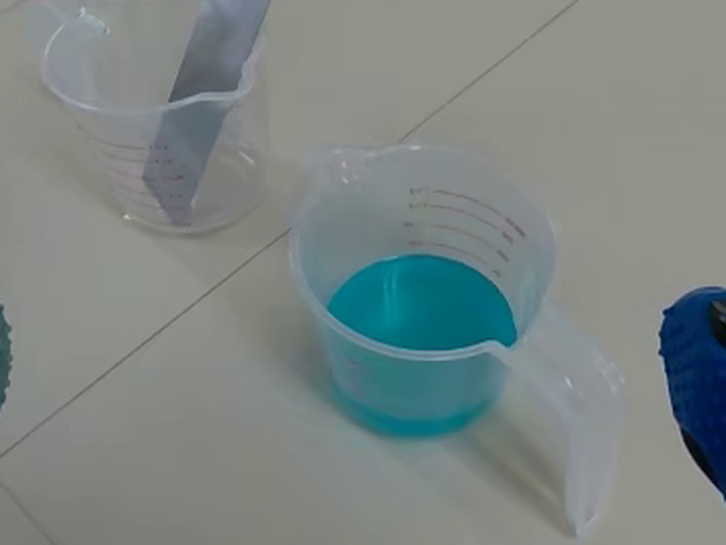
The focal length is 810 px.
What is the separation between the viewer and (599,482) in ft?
0.926

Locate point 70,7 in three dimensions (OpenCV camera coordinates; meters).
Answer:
(-0.131, -0.119, 0.370)

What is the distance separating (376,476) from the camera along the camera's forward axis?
31.6 centimetres

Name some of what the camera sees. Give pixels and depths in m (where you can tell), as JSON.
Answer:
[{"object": "plate", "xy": [216, 44], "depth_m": 0.357}, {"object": "blue beaker", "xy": [419, 316]}]

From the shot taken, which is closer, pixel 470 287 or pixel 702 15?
pixel 470 287

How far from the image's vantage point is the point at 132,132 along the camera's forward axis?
0.326 meters

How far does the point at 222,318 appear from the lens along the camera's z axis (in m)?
0.364

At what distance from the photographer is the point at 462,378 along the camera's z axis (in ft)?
0.903

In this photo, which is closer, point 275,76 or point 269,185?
point 269,185

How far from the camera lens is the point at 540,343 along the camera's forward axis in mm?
264

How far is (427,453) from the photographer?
32.1 cm

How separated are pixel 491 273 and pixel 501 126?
0.129m

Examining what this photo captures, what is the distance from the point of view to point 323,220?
0.303 meters

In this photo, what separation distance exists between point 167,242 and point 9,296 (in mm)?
74

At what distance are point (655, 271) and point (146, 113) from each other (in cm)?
23.5

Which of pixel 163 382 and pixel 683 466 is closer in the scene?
pixel 683 466

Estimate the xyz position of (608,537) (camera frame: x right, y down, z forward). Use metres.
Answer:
(0.093, 0.101, 0.297)

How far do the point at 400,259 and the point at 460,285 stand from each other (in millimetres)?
28
